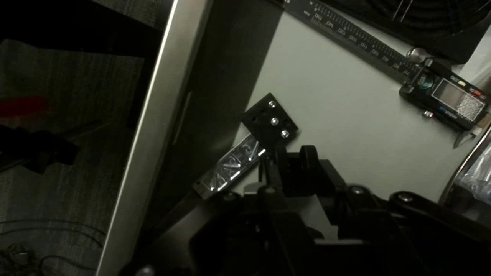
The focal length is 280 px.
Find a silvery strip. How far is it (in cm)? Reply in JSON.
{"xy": [230, 166], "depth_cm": 22.4}
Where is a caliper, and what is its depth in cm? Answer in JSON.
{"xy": [425, 84], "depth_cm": 20.9}
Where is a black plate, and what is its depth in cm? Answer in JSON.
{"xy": [268, 118], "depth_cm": 21.1}
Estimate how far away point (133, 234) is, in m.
0.168
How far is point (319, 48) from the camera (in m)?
0.210
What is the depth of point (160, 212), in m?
0.238
